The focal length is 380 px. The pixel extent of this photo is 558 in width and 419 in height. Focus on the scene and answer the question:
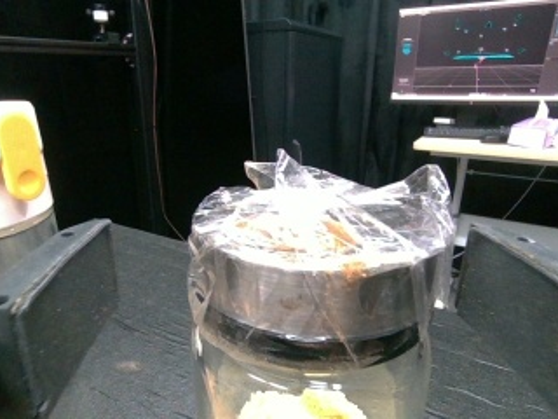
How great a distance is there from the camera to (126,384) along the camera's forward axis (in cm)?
17.5

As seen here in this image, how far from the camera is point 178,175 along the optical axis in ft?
4.90

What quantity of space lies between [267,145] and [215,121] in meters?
0.23

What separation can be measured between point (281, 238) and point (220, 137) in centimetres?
141.0

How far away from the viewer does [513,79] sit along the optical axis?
1444 millimetres

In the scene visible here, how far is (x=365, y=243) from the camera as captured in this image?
0.07 meters

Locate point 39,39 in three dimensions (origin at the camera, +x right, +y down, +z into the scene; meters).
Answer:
(-0.679, -0.483, 1.018)

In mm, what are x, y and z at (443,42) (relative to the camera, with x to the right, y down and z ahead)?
(629, -640, 1498)

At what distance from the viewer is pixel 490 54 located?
145.1cm

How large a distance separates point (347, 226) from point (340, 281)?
1.2 centimetres

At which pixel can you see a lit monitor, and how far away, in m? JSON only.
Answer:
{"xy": [482, 46], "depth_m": 1.454}

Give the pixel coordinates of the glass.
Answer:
(286, 297)

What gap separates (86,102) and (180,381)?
126.7 cm

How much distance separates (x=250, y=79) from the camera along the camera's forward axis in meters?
1.37

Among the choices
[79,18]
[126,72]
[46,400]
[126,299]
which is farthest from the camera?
[126,72]

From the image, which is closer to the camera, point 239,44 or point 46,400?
point 46,400

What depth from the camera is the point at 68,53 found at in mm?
1102

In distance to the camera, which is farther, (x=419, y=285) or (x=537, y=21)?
(x=537, y=21)

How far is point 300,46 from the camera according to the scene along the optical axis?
1458 millimetres
